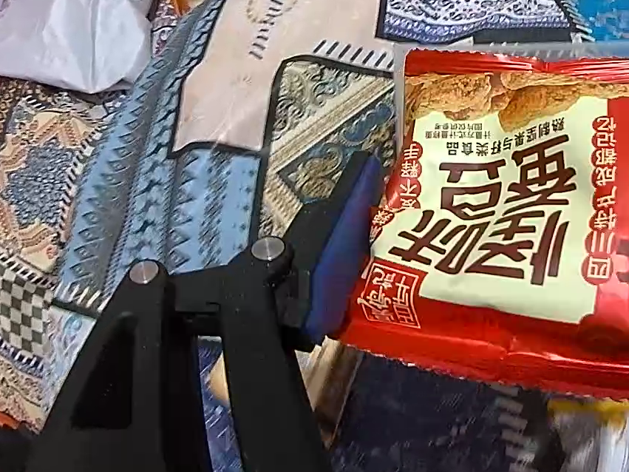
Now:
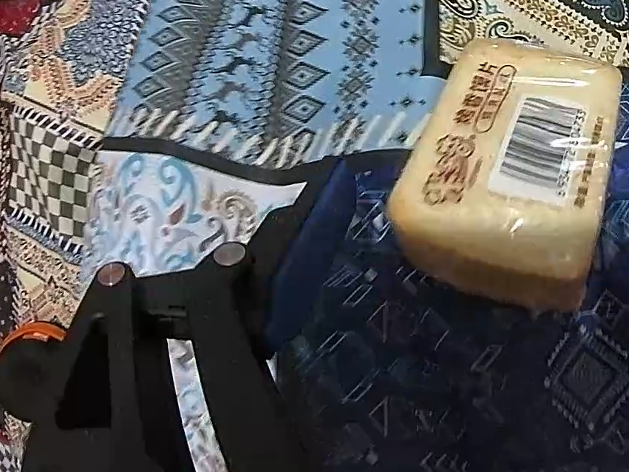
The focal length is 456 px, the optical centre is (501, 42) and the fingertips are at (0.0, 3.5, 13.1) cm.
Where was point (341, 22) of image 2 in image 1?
[198, 249]
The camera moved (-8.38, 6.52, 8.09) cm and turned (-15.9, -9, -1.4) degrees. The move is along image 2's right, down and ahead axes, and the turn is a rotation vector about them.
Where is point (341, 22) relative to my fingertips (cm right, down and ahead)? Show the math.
In image 1: (198, 249)
Lens distortion: too large to triangulate
Estimated depth ≈ 18.8 cm
Right of the camera ≈ -6.9 cm
Down from the camera ≈ -0.9 cm
From the fingertips = (right, down, depth) - fingertips = (-6.9, -0.9, 18.8) - (0.0, 3.5, 13.1) = (-6.9, -4.4, 5.7) cm
Between the fingers? no
